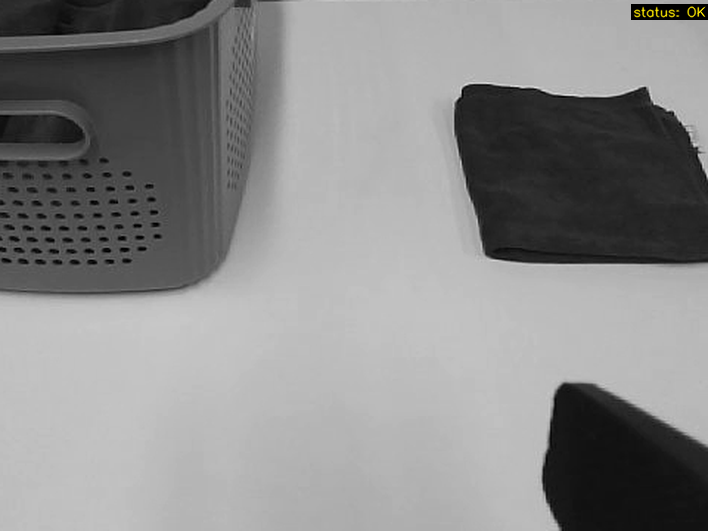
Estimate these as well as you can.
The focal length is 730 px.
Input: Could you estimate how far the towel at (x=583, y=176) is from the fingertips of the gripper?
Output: roughly 42.1 centimeters
